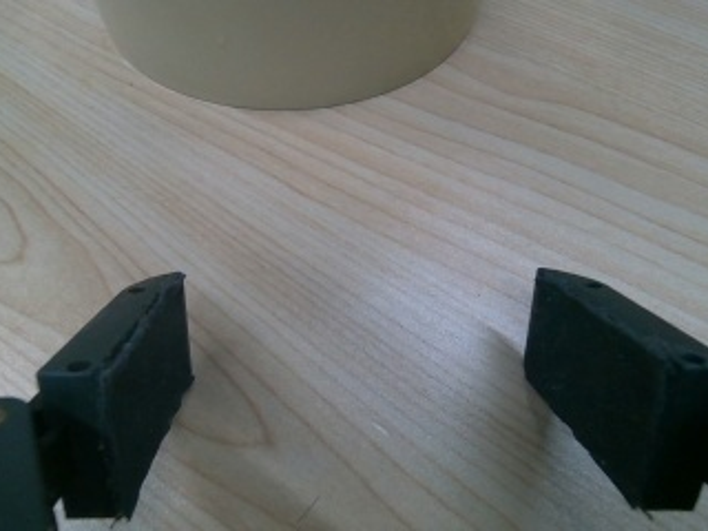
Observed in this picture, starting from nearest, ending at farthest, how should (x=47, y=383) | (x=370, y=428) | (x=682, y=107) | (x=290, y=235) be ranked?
(x=47, y=383)
(x=370, y=428)
(x=290, y=235)
(x=682, y=107)

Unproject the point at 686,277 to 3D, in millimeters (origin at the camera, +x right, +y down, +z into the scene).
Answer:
(79, 3, 120)

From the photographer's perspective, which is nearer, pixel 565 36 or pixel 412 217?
pixel 412 217

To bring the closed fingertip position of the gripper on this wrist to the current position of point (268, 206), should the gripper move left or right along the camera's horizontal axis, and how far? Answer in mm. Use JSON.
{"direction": "left", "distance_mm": 22}

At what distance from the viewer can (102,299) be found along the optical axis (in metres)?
0.106

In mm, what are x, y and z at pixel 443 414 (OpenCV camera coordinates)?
(18, 31, 100)

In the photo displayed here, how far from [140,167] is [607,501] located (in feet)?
0.432

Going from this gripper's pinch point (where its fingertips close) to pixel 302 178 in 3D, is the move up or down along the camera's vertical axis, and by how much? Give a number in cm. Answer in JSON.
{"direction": "up", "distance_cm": 3.2}

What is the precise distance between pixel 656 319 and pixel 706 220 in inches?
2.89

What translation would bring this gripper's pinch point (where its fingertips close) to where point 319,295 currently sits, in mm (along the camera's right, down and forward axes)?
(-8, -2, -2)

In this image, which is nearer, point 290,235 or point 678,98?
point 290,235

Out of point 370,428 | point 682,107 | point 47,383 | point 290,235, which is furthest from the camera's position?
point 682,107

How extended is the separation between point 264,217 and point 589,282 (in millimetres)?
74

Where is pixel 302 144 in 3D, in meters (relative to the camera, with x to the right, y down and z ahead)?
(-0.015, -0.034, 0.133)

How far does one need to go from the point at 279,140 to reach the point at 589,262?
86 millimetres

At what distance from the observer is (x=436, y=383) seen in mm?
103

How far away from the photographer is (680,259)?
123 millimetres

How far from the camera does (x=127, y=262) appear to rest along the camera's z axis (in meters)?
0.112

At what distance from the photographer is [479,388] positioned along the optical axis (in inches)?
4.06

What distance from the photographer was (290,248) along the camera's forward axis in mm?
117

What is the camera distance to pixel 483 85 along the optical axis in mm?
150

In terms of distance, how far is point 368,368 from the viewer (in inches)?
4.07

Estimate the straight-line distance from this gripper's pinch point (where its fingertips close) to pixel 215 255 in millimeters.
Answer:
35

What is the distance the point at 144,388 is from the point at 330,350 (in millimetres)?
46

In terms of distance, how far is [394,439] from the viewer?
9.7cm

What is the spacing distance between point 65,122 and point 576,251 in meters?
0.143
